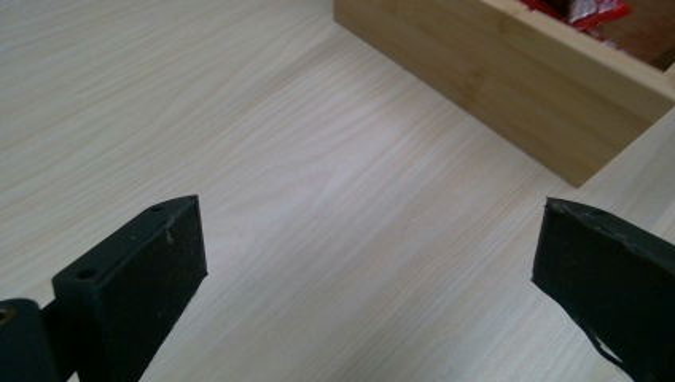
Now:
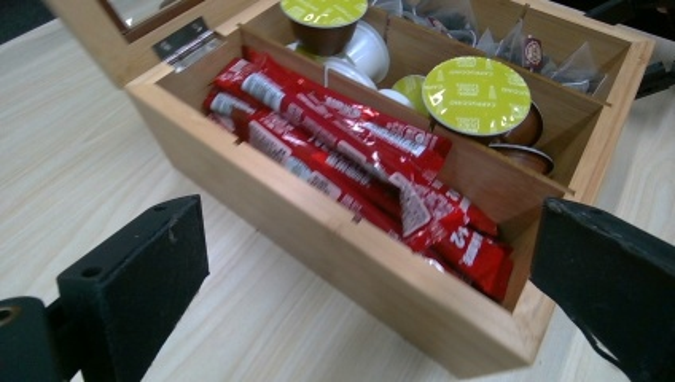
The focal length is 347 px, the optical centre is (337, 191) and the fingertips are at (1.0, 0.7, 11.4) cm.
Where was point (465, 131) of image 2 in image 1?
out of view
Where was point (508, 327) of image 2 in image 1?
[660, 79]
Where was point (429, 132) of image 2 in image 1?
out of view
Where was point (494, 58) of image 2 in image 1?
out of view
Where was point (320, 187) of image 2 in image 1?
out of view
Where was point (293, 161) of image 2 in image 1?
out of view
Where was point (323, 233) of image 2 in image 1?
[496, 22]
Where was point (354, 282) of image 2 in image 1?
[500, 90]
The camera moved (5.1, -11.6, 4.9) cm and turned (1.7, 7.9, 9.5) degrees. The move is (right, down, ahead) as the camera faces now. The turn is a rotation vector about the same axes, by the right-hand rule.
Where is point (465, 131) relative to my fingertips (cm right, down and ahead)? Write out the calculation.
Same point in image 1: out of view, so can't triangulate
Depth ≈ 16.8 cm
Right of the camera = (x - centre x) · depth / focal length = (465 - 337) · 16.8 / 347 = 6.2 cm
Down from the camera = (y - centre y) · depth / focal length = (131 - 191) · 16.8 / 347 = -2.9 cm
From the fingertips = (right, down, depth) - fingertips = (6.2, -2.9, 16.8) - (1.0, 0.7, 11.4) = (5.2, -3.6, 5.4) cm
Is that point where the fingertips would close? no
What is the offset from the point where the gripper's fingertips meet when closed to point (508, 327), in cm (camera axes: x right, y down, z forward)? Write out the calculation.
Same point in image 1: (660, 79)
Lens distortion: small
Corrected for the turn = (660, 79) rotated by (-1.7, -7.9, -9.5) degrees = (559, 59)
Parallax in y = 59 - 327 = -268 px
Pixels from centre = 59 - 191 = -132 px
Depth = (focal length · move down - pixels from centre · move ahead) / parallax = (347 · (-11.6) - (-132) · 4.9) / (-268) = (-4025.2 - (-646.8)) / (-268) = -3378.4 / (-268) = 12.6 cm
Right of the camera = (x - centre x) · depth / focal length = (508 - 337) · 12.6 / 347 = 6.2 cm
Down from the camera = (y - centre y) · depth / focal length = (327 - 191) · 12.6 / 347 = 4.9 cm
From the fingertips = (right, down, depth) - fingertips = (6.2, 4.9, 12.6) - (1.0, 0.7, 11.4) = (5.2, 4.2, 1.2) cm
Is that point where the fingertips would close? no
